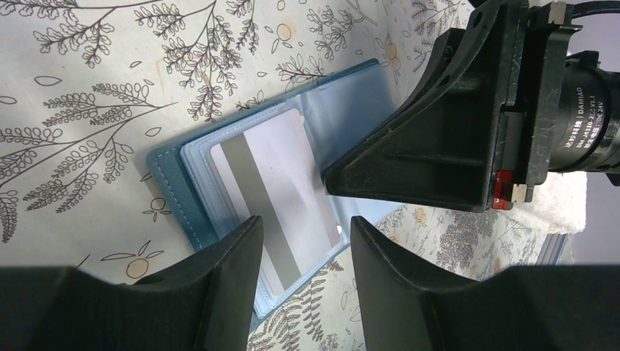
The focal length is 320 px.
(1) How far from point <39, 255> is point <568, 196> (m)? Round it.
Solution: 0.48 m
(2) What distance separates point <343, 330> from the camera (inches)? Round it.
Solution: 8 in
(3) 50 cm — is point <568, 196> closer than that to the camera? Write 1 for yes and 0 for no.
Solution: 1
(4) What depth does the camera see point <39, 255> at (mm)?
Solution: 110 mm
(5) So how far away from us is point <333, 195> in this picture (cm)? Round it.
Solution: 17 cm
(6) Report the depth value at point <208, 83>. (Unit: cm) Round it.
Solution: 14 cm
